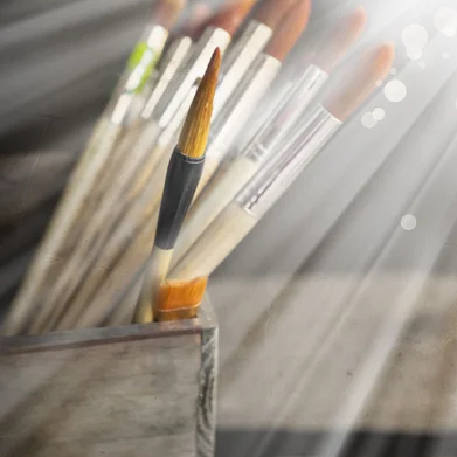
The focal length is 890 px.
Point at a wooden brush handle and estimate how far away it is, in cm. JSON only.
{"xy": [104, 219], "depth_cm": 29.5}
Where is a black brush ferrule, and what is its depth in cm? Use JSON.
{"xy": [177, 196], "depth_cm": 26.5}
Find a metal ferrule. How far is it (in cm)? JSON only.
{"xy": [288, 161], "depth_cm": 29.2}
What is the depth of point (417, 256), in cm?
36.1
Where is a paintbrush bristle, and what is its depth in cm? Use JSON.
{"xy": [200, 111], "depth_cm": 25.5}
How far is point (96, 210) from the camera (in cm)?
29.4
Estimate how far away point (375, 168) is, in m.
0.349
